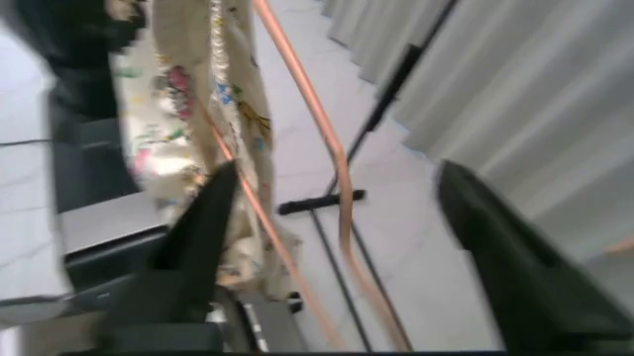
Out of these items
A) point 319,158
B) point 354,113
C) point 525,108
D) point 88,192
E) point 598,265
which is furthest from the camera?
point 354,113

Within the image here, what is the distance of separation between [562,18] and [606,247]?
750 millimetres

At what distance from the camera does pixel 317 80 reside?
1806mm

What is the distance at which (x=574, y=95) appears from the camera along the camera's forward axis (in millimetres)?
1015

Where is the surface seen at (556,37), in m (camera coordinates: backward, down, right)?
(-1.047, -0.472, 0.809)

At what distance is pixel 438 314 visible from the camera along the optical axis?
3.970 ft

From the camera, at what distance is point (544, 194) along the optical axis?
3.773ft

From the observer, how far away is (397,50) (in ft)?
5.461

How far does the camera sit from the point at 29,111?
3.840 ft

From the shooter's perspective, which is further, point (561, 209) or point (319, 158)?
point (319, 158)

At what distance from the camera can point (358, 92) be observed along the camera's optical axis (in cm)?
185.2

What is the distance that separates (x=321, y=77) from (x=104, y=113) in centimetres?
155.6

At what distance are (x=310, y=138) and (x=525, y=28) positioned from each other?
3.108 feet

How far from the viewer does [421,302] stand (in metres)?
1.220

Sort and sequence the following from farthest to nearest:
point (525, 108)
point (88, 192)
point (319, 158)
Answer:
point (319, 158) → point (525, 108) → point (88, 192)

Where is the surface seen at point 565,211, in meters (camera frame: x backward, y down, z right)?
(-1.084, 0.112, 0.867)

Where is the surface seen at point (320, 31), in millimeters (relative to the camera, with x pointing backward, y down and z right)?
(-2103, -976, 45)

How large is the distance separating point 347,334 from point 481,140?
95.3cm

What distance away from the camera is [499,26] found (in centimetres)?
119.7

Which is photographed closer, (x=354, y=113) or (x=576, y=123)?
(x=576, y=123)

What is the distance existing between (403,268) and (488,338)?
0.403m

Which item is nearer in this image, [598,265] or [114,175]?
[114,175]

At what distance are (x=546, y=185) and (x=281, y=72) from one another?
4.389 ft
